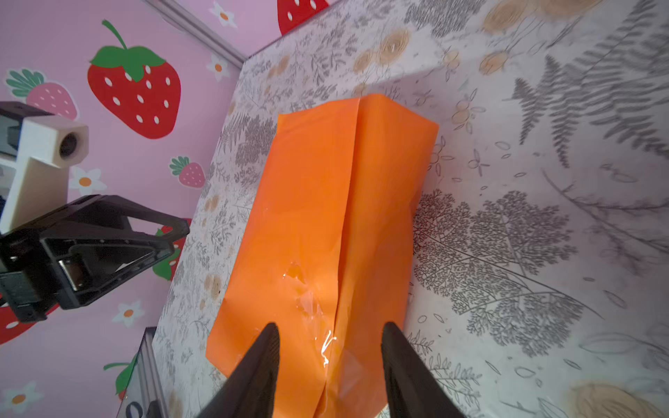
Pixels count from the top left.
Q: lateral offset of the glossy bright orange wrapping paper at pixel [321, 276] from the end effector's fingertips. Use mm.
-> 6 millimetres to the left
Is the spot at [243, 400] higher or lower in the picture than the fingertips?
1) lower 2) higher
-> 1
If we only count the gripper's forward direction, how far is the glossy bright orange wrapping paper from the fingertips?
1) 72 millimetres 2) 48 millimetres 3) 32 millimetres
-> 2
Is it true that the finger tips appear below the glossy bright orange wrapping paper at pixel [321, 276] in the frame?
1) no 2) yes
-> 2
